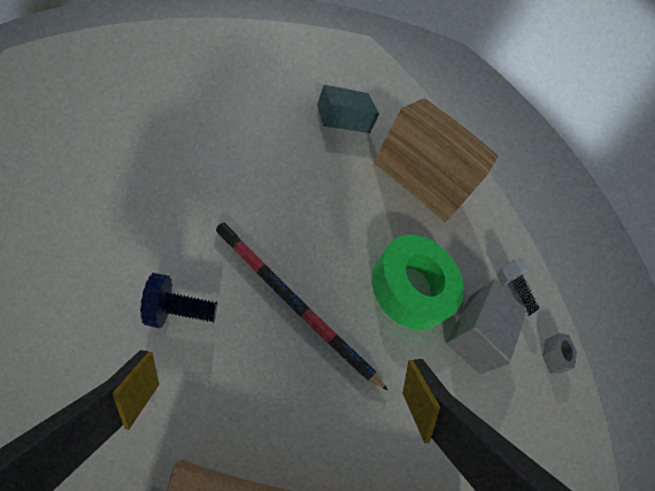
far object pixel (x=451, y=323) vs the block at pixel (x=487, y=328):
Pixel (x=451, y=323).
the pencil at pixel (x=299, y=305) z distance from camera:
18.0 cm.
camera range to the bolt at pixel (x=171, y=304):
14.7 cm.
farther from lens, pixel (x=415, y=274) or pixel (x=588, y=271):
Pixel (x=588, y=271).
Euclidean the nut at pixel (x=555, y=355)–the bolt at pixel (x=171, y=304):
29.1 cm.
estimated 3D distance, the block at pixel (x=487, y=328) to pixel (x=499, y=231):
15.1 cm.
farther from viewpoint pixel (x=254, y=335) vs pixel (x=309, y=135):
Pixel (x=309, y=135).
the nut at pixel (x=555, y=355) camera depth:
21.2 cm.
